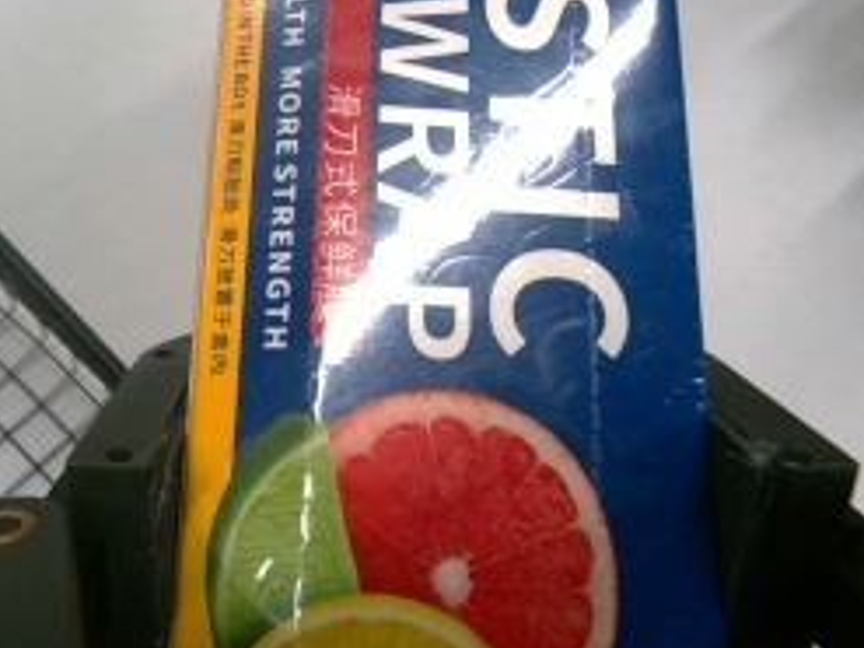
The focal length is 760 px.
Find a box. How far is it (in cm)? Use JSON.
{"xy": [449, 628], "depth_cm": 7.3}
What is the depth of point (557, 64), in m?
0.089
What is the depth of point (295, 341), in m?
0.080
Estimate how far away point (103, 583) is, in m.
0.075
